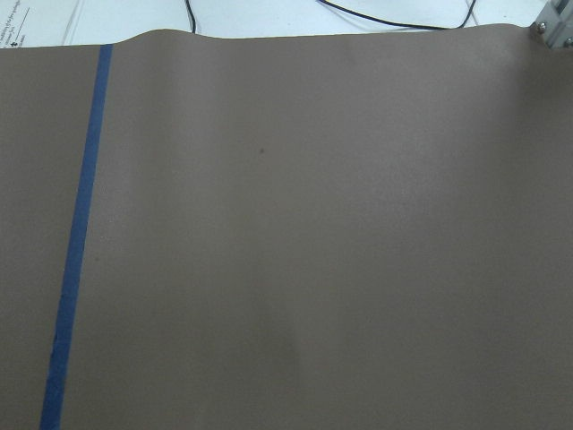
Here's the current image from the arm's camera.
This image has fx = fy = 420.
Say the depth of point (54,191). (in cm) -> Somewhere near 28 cm.
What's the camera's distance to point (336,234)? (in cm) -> 27 cm or so.
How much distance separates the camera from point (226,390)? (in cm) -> 23 cm, roughly.
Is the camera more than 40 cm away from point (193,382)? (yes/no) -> No.
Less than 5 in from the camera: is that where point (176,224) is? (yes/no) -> No.
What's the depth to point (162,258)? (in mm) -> That's 260 mm.
